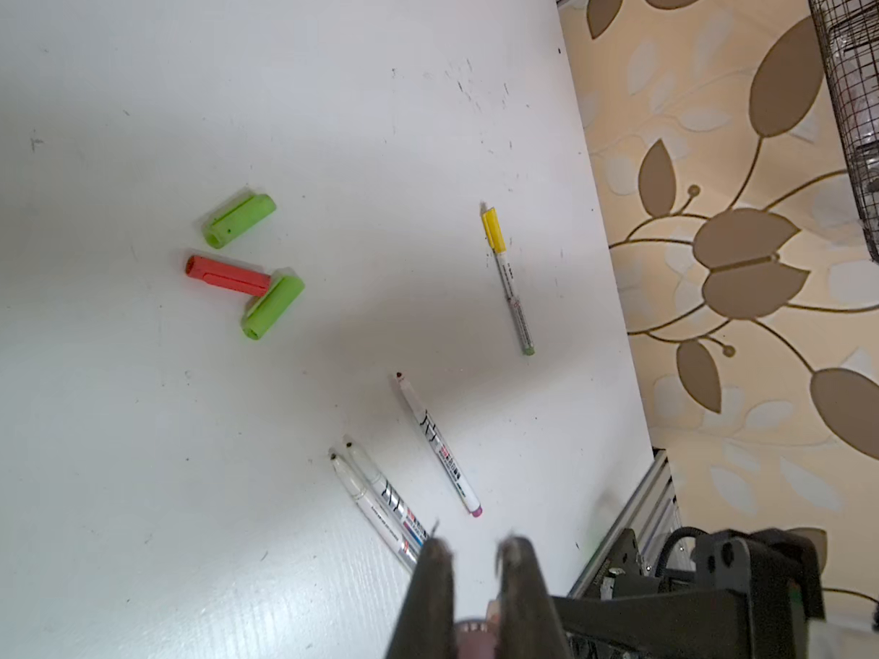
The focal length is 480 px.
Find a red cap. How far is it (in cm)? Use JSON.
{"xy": [227, 277], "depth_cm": 24.9}
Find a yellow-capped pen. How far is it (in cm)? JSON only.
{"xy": [508, 285], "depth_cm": 46.4}
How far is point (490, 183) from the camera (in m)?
0.48
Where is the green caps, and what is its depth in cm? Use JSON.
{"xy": [275, 306], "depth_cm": 26.6}
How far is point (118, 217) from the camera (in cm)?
22.1
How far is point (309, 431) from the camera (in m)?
0.28
